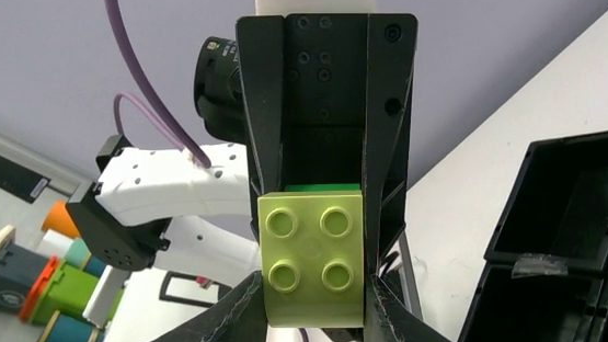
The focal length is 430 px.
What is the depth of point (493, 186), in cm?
59.1
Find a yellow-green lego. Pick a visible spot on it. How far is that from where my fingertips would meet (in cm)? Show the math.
Where the fingertips would meet: pixel (316, 281), depth ≈ 14.9 cm
Yellow-green lego: pixel (312, 252), depth ≈ 13.3 cm
Ahead = object depth − fingertip depth = 13.3 − 14.9 = -1.6 cm
Right of the fingertips ≈ 0.0 cm
Down from the fingertips ≈ -1.1 cm
Total distance = √(ahead² + right² + down²) = √((-1.6)² + 0.0² + (-1.1)²) = 1.9 cm
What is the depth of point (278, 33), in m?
0.187
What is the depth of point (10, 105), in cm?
66.7
